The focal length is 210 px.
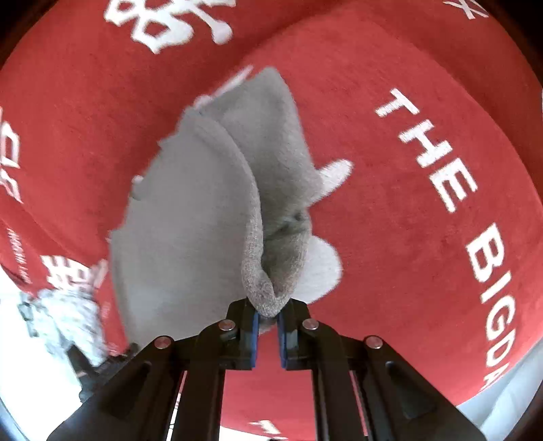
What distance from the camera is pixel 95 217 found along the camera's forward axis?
40.4 centimetres

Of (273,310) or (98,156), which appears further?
(98,156)

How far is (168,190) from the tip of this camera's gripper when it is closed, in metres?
0.166

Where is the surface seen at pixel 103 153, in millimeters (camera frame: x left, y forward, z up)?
(294, 268, 141)

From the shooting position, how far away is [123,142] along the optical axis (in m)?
0.277

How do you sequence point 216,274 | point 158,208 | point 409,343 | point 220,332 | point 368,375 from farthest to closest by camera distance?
point 158,208
point 216,274
point 409,343
point 220,332
point 368,375

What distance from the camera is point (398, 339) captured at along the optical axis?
0.115 meters

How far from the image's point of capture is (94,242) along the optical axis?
1.595 ft

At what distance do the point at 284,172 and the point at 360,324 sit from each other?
0.400 ft

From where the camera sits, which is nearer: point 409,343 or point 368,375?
point 368,375

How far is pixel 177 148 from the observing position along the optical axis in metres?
0.211

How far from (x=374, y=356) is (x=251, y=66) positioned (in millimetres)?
281

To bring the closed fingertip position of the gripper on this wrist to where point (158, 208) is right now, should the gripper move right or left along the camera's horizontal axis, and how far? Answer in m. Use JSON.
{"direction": "left", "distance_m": 0.134}

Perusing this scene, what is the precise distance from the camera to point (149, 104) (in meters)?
0.243

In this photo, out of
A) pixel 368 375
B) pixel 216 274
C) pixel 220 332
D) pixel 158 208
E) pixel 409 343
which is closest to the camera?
pixel 368 375

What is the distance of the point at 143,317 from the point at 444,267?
0.370m

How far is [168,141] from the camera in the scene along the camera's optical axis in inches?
9.02

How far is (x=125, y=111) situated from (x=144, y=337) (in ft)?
1.201

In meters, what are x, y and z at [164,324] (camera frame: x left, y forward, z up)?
(0.134, 0.230, -0.122)

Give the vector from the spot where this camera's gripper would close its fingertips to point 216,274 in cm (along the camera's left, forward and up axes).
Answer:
(4.4, 4.2, 0.0)

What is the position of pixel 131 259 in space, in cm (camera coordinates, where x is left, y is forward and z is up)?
(21.4, 27.8, -4.4)

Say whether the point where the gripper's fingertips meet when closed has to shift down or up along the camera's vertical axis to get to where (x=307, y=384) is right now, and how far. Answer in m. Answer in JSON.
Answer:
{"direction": "down", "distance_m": 0.107}

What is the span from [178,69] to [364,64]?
246 mm

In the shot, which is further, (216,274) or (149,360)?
(216,274)

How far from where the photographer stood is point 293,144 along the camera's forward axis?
134 millimetres

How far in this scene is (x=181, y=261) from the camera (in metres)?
0.199

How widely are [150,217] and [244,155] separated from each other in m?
0.168
